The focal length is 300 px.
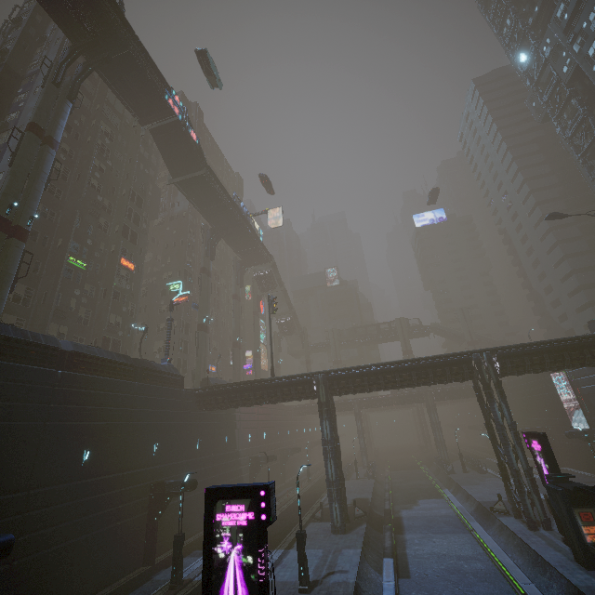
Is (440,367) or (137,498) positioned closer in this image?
(137,498)

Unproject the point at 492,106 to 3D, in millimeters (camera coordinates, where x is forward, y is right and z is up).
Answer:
(68438, 44805, 43950)

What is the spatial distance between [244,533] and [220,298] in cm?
5656

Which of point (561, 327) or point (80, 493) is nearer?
point (80, 493)

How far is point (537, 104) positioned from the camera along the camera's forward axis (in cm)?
4991

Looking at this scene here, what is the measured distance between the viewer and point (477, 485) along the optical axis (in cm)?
3372

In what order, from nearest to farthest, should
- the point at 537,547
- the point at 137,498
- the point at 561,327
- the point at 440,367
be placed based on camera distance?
the point at 537,547, the point at 137,498, the point at 440,367, the point at 561,327

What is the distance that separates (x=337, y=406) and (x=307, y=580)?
4458cm

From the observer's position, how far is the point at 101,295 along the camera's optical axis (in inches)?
1342

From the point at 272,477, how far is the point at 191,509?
21.1 meters

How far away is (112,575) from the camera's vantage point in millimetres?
18281

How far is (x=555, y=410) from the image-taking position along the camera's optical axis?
39188mm

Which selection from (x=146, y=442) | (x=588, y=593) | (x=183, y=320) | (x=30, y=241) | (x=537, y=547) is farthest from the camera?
(x=183, y=320)

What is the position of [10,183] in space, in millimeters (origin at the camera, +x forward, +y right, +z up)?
(20750, -20004, 7943)

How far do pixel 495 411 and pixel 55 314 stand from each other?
3828 centimetres

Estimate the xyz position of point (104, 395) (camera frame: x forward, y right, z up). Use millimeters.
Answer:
(19828, -12857, -6537)

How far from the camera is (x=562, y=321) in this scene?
2228 inches

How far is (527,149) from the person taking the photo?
62094 millimetres

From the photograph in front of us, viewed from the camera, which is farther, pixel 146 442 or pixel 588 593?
pixel 146 442

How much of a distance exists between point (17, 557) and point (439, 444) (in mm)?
55741

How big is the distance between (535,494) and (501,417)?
5.25 m

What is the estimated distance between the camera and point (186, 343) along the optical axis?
46.3 metres

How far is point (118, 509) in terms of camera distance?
1944 cm
